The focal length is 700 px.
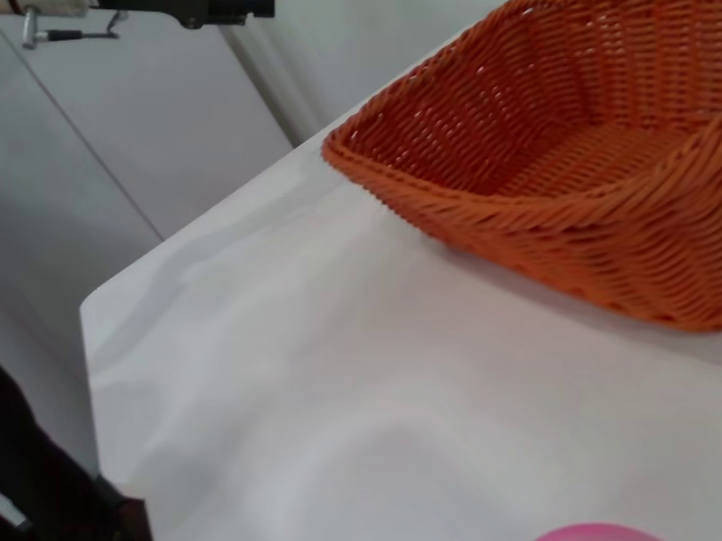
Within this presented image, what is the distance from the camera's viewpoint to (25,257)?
164.2 cm

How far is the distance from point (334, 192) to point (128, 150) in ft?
3.582

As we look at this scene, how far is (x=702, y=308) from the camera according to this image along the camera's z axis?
0.889ft

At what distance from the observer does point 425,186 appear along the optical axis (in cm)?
33.9

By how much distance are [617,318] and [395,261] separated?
18.8 centimetres

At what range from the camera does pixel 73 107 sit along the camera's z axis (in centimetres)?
153.2

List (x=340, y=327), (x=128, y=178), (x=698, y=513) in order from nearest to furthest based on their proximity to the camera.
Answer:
(x=698, y=513) → (x=340, y=327) → (x=128, y=178)

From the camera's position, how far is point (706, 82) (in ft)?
1.274

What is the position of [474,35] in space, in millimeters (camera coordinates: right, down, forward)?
(76, -158, 477)

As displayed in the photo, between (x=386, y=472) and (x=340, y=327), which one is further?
(x=340, y=327)

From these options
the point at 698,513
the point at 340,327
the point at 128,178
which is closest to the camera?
the point at 698,513

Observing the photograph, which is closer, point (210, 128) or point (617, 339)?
point (617, 339)

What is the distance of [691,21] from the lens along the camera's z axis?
0.383 meters

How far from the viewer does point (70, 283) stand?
1696 mm

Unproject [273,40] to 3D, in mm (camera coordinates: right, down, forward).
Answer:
(-187, -492, 1514)

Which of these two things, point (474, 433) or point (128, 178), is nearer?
point (474, 433)

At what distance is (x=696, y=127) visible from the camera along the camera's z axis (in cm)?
40.3

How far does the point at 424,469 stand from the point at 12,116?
1472 mm

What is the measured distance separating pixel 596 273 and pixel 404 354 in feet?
0.468

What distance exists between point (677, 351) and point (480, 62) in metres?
0.261

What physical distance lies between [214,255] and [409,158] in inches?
11.33

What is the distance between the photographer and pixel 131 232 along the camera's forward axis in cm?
168.8

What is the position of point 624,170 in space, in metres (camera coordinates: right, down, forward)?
(0.151, -0.057, 0.406)
